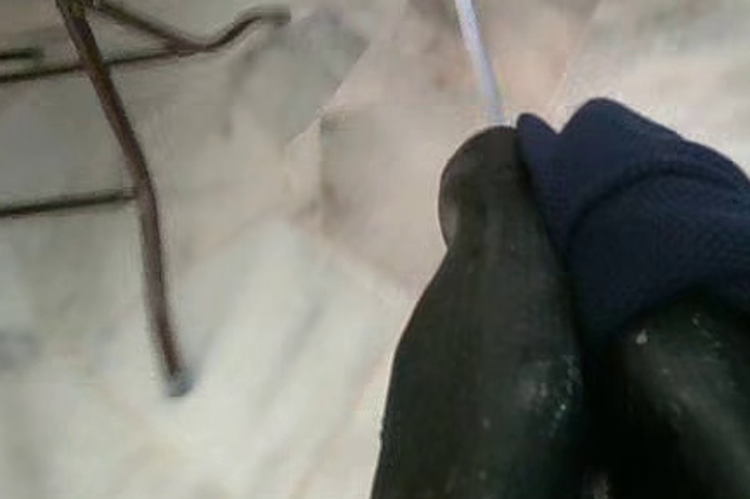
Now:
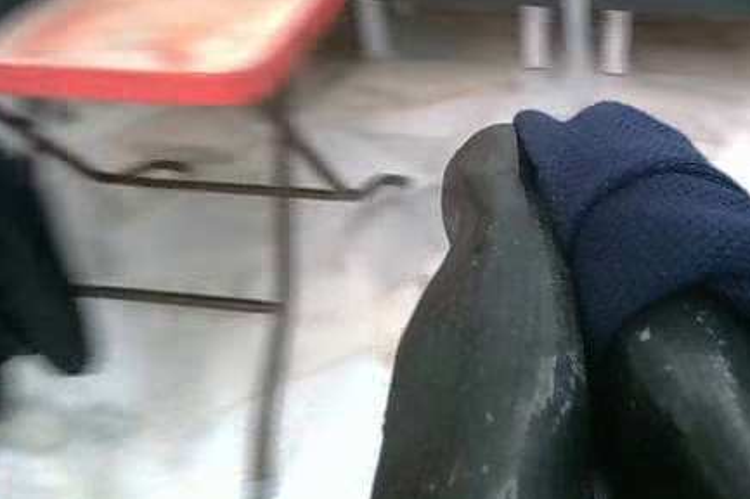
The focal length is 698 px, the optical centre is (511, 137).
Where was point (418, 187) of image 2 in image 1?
[299, 18]
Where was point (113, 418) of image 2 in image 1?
[14, 343]
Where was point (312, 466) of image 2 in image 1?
[233, 346]
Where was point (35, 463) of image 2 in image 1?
out of view
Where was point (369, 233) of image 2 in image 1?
[254, 81]
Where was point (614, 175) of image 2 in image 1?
on the gripper
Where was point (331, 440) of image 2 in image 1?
[248, 315]
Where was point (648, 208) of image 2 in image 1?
on the gripper
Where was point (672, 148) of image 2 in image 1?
on the gripper
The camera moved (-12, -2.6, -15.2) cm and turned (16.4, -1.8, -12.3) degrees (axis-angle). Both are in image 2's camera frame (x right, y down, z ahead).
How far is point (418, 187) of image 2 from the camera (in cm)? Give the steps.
Match in image 1: (299, 18)
Lens distortion: small
With the camera's turn undone = (299, 18) rotated by (-16.4, 1.8, 12.3) degrees = (334, 179)
Disparity in x = 334 - 418 = -84 px
Pixels from centre = 334 - 511 = -177 px
Depth = (focal length * move right - pixels from centre * move ahead) / disparity = (698 * (-12) - (-177) * (-15.2)) / (-84) = (-8376 - 2690.4) / (-84) = -11066.4 / (-84) = 131.7 cm
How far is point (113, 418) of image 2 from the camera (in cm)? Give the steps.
Match in image 1: (14, 343)
Lens distortion: small
With the camera's turn undone = (14, 343) rotated by (-16.4, 1.8, 12.3) degrees = (-64, 450)
Disparity in x = -64 - 113 = -177 px
Pixels from centre = -64 - 511 = -575 px
Depth = (focal length * move right - pixels from centre * move ahead) / disparity = (698 * (-12) - (-575) * (-15.2)) / (-177) = (-8376 - 8740) / (-177) = -17116 / (-177) = 96.7 cm
